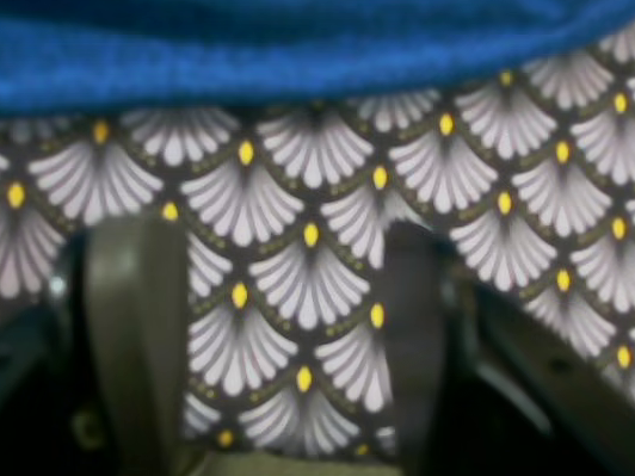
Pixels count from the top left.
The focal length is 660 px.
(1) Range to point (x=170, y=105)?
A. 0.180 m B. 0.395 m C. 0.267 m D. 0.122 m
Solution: A.
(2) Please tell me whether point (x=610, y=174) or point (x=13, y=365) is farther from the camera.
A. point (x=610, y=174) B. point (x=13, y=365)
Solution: A.
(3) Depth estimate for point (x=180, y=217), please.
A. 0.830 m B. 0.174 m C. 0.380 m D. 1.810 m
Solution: B.
